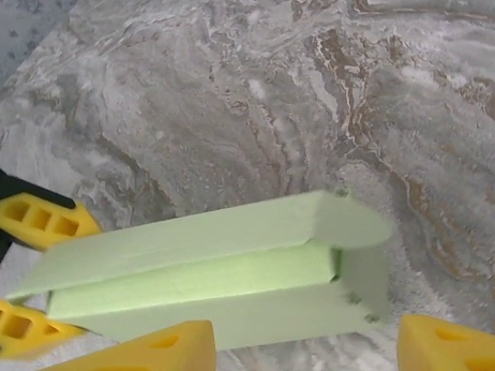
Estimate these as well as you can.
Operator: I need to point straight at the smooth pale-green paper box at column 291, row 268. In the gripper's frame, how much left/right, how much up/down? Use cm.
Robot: Left 0.5 cm and down 3.3 cm
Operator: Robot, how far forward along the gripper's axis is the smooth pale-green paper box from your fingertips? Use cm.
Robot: About 6.8 cm
